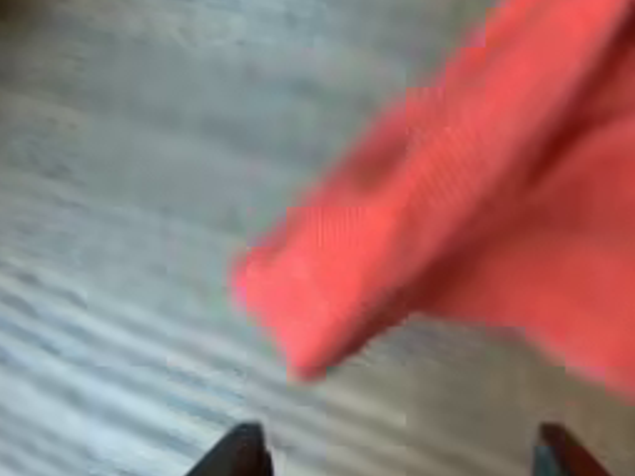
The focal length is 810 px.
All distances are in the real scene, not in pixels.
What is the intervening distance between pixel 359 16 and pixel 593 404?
70 mm

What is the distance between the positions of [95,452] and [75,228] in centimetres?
4.1

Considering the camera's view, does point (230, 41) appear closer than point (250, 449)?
No

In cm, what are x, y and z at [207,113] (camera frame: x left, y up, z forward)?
(1.8, 2.1, 13.5)

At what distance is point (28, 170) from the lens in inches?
5.79

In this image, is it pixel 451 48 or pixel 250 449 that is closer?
pixel 250 449

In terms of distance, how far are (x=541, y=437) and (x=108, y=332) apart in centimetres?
8.5

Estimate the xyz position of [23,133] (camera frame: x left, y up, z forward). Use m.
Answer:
(0.051, 0.019, 0.146)

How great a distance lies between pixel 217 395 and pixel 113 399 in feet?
0.066

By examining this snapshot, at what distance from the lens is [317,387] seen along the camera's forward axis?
5.41 inches

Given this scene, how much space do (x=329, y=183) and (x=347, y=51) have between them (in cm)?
2.1

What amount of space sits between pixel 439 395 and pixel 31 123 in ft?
0.275

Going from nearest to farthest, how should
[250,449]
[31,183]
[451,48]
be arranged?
[250,449] → [451,48] → [31,183]

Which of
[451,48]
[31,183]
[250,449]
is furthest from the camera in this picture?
[31,183]

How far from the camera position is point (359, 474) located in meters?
0.138

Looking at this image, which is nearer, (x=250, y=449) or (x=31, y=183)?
(x=250, y=449)

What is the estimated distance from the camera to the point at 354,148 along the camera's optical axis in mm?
128

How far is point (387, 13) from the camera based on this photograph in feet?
0.402

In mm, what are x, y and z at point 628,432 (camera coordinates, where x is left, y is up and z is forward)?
(-48, -30, 123)

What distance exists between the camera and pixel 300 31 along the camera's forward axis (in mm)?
127

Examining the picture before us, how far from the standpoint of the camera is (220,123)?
134 mm

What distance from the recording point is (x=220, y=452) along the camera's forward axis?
88 millimetres

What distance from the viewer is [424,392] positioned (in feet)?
0.432
